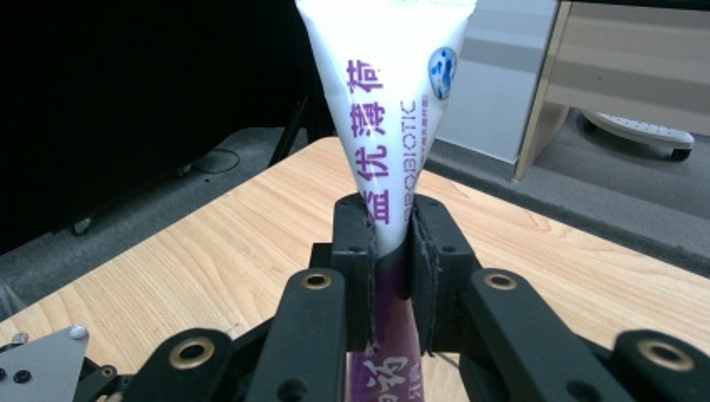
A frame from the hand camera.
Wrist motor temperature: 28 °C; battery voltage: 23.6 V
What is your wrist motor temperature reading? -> 28 °C
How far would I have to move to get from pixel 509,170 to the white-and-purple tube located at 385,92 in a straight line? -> Around 1.44 m.
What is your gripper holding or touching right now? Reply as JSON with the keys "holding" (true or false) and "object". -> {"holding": true, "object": "white and purple tube"}
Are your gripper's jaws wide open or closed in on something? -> The jaws are closed in on something, pinching it between them.
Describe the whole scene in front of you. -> Black gripper jaws hold a white and purple tube with Chinese lettering above a light wood-grain table. Beyond the table is a grey floor, with a large dark area on the left and pale panels or furniture on the right.
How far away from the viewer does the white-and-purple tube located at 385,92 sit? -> Around 0.08 m.
